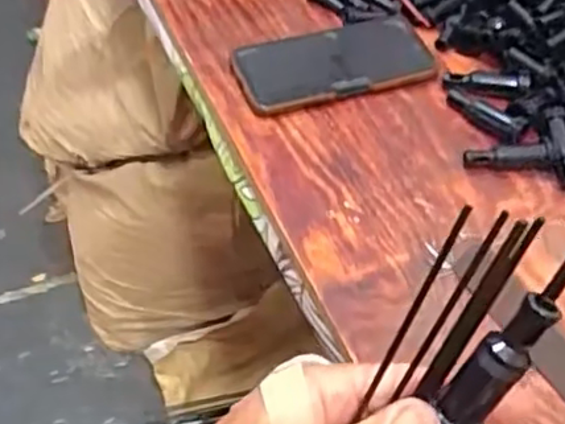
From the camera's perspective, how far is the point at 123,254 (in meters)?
1.20

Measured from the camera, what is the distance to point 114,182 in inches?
45.00

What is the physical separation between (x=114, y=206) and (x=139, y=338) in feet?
0.92

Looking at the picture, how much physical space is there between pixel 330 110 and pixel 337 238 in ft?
0.42

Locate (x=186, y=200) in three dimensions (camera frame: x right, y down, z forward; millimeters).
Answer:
(-137, -17, 1071)

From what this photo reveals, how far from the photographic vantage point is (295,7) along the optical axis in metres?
0.72

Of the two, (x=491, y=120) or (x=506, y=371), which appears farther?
(x=491, y=120)

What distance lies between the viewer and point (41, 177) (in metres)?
1.63

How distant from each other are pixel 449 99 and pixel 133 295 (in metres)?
0.77

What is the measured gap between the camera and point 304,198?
1.823 feet

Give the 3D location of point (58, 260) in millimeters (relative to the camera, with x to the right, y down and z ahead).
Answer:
(-430, 94, 1431)

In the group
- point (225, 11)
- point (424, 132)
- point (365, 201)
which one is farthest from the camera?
point (225, 11)

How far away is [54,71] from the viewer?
1156mm

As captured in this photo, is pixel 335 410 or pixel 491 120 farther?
pixel 491 120

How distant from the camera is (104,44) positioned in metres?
1.05

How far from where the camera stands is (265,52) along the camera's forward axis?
0.66 m

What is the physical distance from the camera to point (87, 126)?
3.616 ft

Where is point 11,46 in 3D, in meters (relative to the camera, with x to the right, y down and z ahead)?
(-0.675, -0.411, 1.852)

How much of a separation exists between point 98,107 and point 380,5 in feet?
1.76

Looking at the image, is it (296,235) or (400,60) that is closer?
(296,235)

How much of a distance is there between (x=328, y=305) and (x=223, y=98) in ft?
0.68

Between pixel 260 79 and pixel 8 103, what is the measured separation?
1.25 m

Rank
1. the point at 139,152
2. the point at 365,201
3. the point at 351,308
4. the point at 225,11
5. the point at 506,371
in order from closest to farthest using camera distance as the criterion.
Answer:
1. the point at 506,371
2. the point at 351,308
3. the point at 365,201
4. the point at 225,11
5. the point at 139,152
